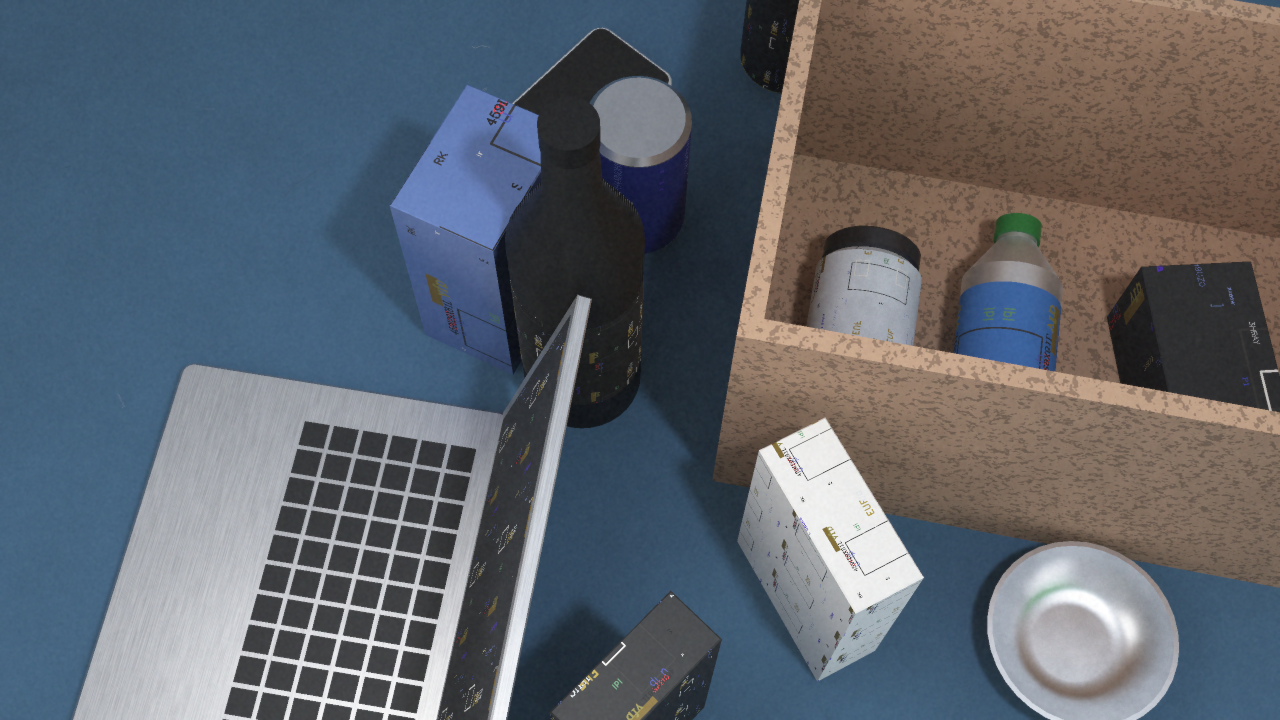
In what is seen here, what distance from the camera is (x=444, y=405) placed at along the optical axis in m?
0.974

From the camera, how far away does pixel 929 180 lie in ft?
3.464

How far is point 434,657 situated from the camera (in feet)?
2.980

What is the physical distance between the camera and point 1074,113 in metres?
0.958

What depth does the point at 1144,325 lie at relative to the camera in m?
0.947

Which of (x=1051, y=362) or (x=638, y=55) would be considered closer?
(x=1051, y=362)

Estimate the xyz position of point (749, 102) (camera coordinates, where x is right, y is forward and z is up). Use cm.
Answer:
(7.8, 108.4, 18.3)

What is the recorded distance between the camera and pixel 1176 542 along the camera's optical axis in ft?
2.980

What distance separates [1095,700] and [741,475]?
249mm

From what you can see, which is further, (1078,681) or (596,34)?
(596,34)

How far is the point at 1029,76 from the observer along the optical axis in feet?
3.062

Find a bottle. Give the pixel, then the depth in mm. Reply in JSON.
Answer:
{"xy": [582, 259], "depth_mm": 792}

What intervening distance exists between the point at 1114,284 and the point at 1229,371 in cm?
12.7

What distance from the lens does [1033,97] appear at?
95.2cm

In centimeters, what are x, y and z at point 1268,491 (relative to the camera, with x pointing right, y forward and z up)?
(33.6, 81.4, -7.0)

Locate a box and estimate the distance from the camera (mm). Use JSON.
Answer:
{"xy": [469, 224], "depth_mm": 844}

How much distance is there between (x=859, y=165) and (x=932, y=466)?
271 mm

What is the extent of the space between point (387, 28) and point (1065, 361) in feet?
1.749

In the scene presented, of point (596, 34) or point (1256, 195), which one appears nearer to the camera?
point (1256, 195)
